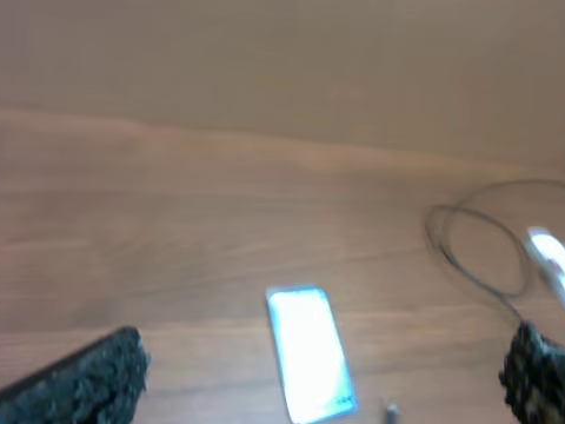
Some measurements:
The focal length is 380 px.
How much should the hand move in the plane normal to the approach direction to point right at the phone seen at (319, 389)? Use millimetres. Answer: 14 mm to the left and 304 mm down
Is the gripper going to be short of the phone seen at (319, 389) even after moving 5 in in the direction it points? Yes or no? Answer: yes
